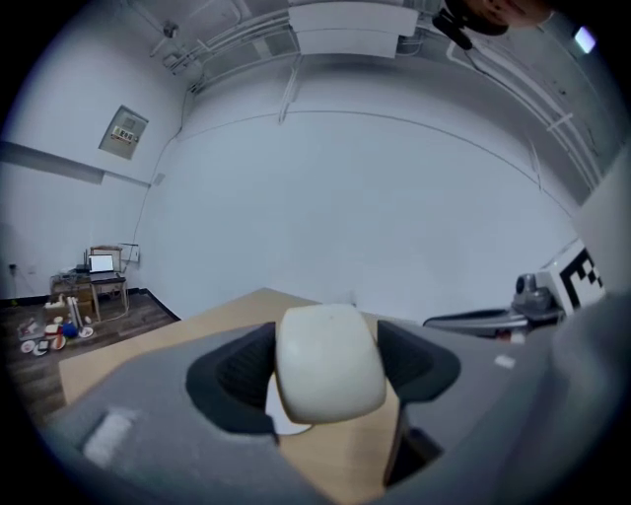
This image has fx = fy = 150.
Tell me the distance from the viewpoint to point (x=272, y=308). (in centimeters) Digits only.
65.0

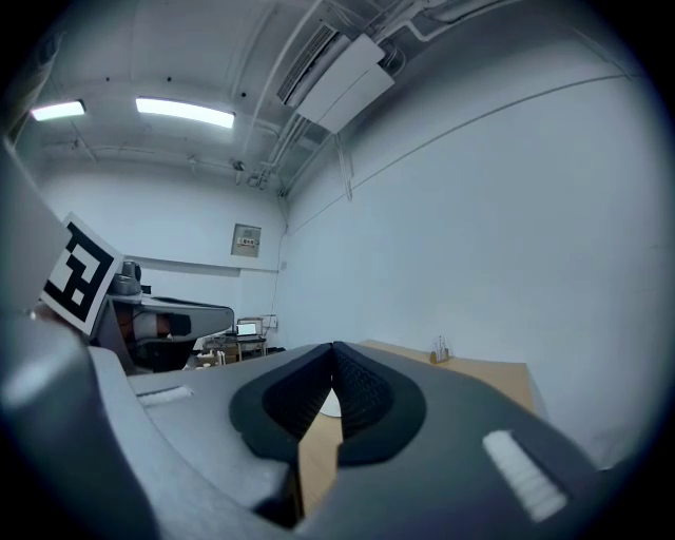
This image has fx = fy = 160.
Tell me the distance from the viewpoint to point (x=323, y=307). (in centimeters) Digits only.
155.2

